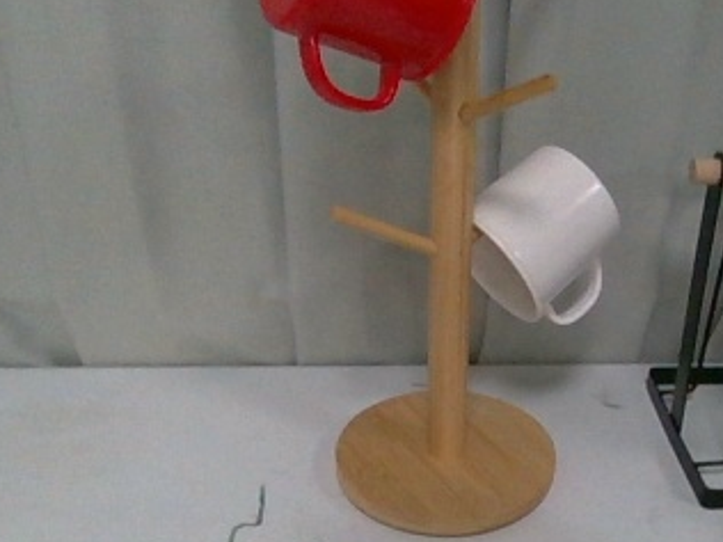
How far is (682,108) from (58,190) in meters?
0.36

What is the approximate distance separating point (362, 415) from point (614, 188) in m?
0.20

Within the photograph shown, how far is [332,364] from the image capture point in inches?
24.37

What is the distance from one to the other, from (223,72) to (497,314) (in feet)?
0.74

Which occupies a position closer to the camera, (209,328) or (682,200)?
(682,200)

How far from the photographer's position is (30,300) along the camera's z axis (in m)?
0.60

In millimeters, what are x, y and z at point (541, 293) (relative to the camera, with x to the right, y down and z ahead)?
(90, 12, 455)

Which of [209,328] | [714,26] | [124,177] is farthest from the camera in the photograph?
[209,328]

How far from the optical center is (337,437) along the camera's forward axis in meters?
0.55

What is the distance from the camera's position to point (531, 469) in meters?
0.49

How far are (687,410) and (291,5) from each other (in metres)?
0.35

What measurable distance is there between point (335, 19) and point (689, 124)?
25.0 cm

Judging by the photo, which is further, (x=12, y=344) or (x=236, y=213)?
(x=12, y=344)

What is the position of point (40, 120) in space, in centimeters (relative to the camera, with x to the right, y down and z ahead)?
(-17.2, -8.0, 51.7)

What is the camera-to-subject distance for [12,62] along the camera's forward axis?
0.50 metres

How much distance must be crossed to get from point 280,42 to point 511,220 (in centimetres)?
15.0

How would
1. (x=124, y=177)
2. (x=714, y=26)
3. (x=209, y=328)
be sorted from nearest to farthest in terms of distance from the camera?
(x=714, y=26) → (x=124, y=177) → (x=209, y=328)

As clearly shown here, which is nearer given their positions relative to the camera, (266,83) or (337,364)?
(266,83)

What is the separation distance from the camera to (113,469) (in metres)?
0.53

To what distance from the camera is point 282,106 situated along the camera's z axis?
50.4cm

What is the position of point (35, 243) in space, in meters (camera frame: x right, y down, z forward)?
(-0.195, -0.015, 0.571)

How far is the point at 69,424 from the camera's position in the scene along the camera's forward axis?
1.871ft

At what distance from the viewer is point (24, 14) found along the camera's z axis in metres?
0.49
